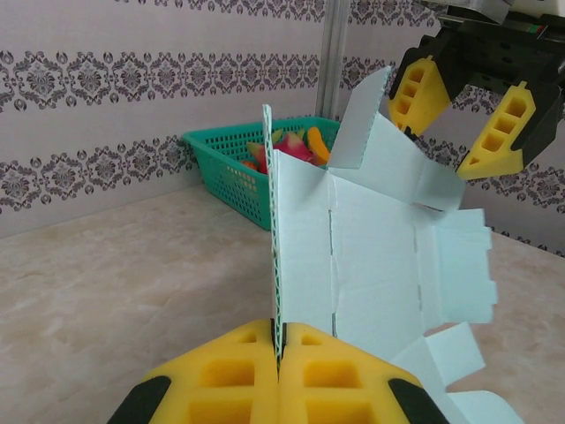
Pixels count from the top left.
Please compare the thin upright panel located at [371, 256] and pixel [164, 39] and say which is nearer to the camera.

The thin upright panel located at [371, 256]

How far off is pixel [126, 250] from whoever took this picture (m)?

0.469 meters

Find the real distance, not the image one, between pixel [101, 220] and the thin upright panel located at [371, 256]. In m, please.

0.475 meters

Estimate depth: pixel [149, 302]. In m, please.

0.384 meters

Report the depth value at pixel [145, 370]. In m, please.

0.308 meters

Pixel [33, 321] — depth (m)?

0.349 meters

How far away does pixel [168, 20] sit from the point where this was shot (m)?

0.525 meters

